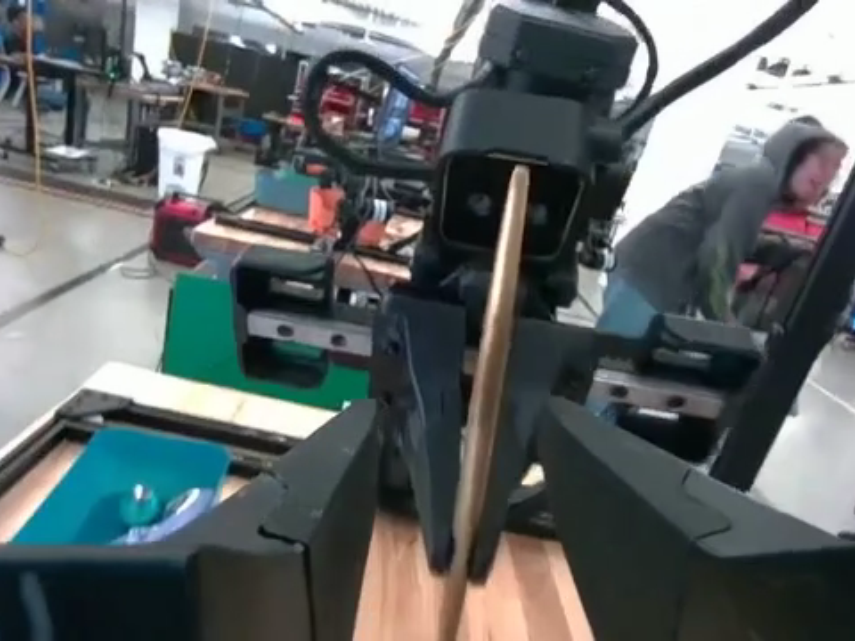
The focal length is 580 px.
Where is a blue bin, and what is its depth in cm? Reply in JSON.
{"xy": [132, 456], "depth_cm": 56.2}
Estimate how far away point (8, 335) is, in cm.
249.1
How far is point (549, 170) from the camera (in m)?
0.175
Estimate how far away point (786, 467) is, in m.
3.020
